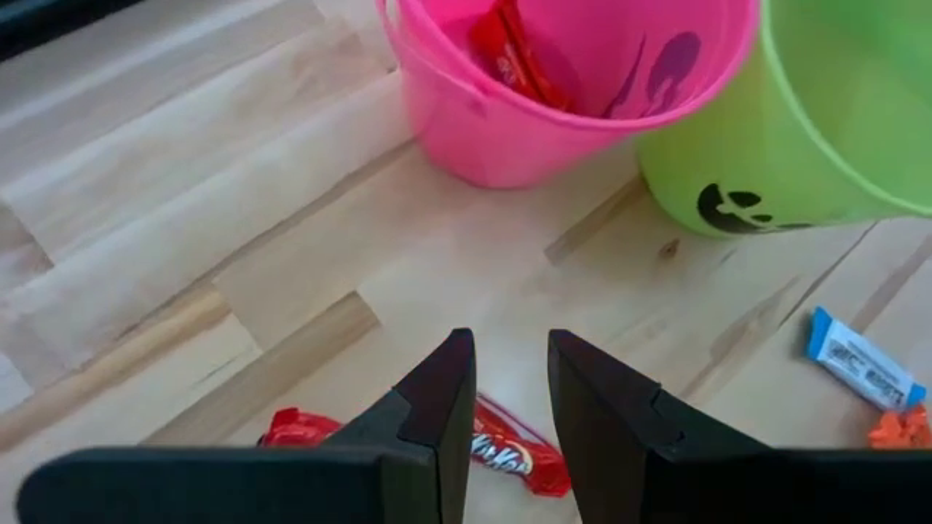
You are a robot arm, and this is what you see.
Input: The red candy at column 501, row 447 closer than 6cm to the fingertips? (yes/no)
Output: no
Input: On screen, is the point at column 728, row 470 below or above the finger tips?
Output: below
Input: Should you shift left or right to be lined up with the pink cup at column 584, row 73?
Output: right
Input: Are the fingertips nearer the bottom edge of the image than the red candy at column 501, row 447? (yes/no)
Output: no
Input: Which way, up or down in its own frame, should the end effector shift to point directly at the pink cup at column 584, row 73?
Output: up
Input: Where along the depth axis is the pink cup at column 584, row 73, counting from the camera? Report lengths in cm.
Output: approx. 27.2cm
